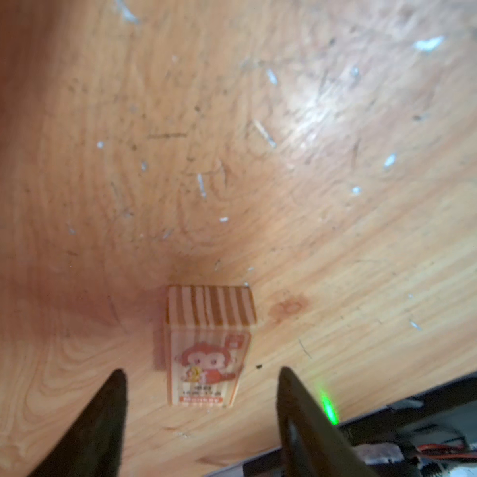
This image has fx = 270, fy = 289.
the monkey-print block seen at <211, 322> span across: 2.7 centimeters.
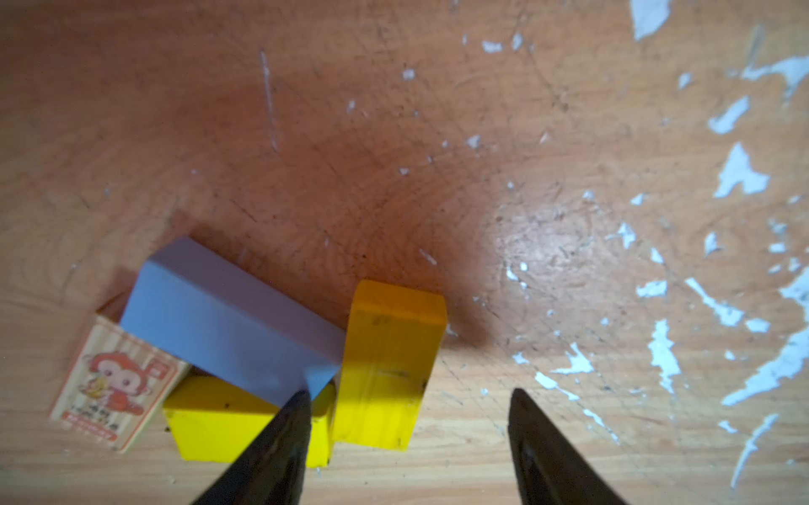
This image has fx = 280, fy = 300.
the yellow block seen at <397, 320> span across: 2.8 centimeters.
